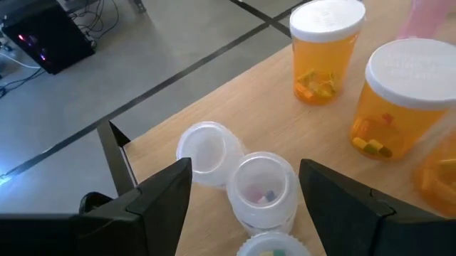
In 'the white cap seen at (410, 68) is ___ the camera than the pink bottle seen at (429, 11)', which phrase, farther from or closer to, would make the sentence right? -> closer to
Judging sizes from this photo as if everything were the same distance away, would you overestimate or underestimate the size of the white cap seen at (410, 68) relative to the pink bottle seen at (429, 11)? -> overestimate
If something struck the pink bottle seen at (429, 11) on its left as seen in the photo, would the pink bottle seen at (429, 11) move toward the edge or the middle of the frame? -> the edge
